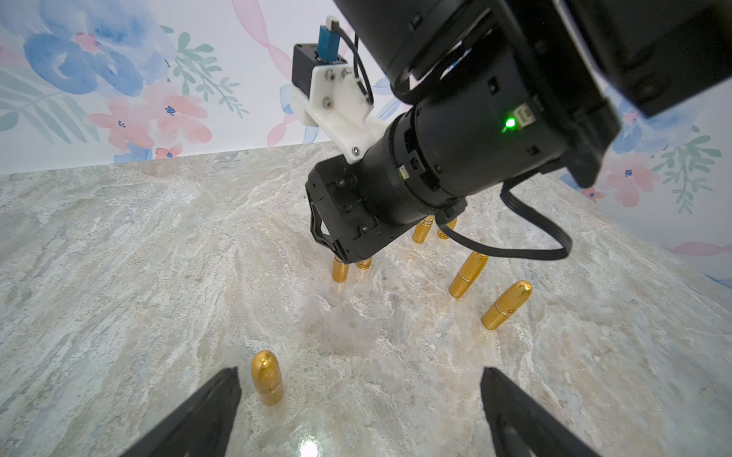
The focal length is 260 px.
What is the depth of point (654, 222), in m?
0.491
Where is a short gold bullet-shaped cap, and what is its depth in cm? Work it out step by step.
Position in the image: (267, 378)
Edge pixels: (253, 381), (281, 374)
Apparent size = sqrt((281 - 253)^2 + (381 - 374)^2) = 29 px
True size: about 1.8 cm
Depth = focal length * true size / apparent size = 260 * 1.8 / 29 = 16.1 cm
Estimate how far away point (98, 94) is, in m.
0.347
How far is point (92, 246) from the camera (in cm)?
28.5
